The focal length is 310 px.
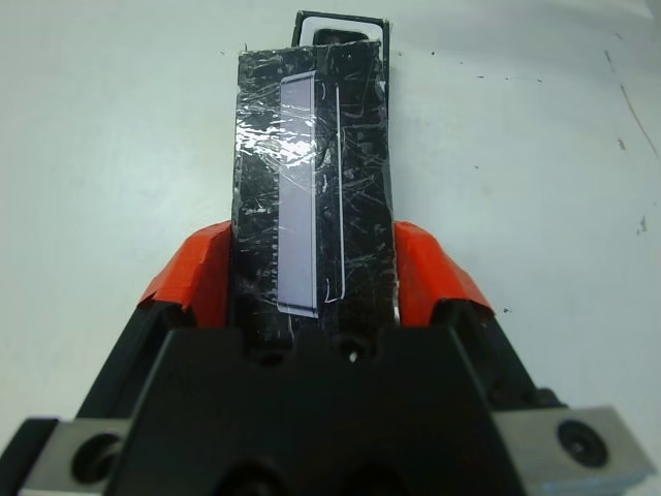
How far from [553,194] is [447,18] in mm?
133

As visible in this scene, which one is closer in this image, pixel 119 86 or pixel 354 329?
pixel 354 329

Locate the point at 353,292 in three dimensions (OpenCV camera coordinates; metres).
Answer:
(0.014, 0.011, 0.104)

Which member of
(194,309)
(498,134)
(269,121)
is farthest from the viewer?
(498,134)

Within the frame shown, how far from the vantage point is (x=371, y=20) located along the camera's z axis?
0.542 feet

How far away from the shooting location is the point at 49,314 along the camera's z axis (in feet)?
0.43

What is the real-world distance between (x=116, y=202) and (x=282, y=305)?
0.340ft

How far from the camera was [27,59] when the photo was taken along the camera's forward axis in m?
0.18

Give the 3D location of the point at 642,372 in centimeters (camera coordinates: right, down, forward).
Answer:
(14.3, 4.8, 12.8)

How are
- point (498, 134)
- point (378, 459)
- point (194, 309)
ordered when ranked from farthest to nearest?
1. point (498, 134)
2. point (194, 309)
3. point (378, 459)

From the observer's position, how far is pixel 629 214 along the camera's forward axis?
153 millimetres

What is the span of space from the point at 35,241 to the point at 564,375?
23.9 cm

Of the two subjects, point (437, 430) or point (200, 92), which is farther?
point (200, 92)

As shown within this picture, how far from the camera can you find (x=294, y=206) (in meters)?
0.11

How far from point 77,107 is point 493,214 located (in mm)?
224

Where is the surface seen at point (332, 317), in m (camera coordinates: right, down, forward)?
(0.007, 0.019, 0.103)

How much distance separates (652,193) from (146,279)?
25.8 cm

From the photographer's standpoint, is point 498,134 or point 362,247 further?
point 498,134

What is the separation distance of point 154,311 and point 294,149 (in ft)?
0.25

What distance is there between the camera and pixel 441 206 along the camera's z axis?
15.2cm

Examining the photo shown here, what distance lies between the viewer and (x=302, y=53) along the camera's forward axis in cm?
12.6

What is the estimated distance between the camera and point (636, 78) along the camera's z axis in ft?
0.61

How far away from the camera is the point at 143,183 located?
0.500ft
